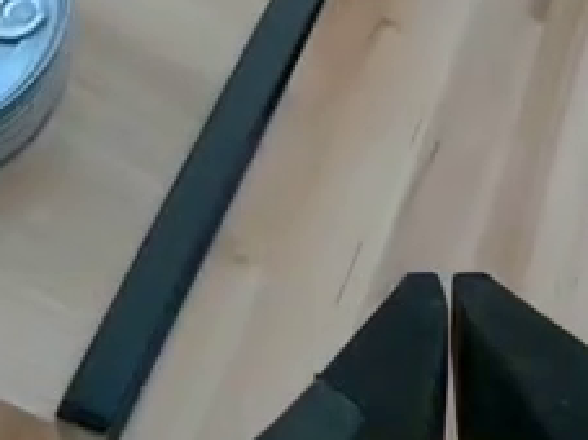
**How far back from the lens is the spot at (135,104)?**
About 22.9 cm.

**ok so the spot at (216,342) and the spot at (521,412), which one is further away from the camera in this shot**
The more distant is the spot at (216,342).

**The spot at (369,298) is how far from the camera?**
It's 38.3 cm away.

**is the spot at (586,84) closer than 20 cm to the camera
Answer yes or no.**
No

**I want to know how far the spot at (58,76) is from the camera.**
The depth is 21.2 cm.

**How far apart, point to point, are the spot at (135,104) and the spot at (58,76)?**
The distance is about 2.4 cm.

**Range to the spot at (260,247)?**
Roughly 38.0 cm from the viewpoint.

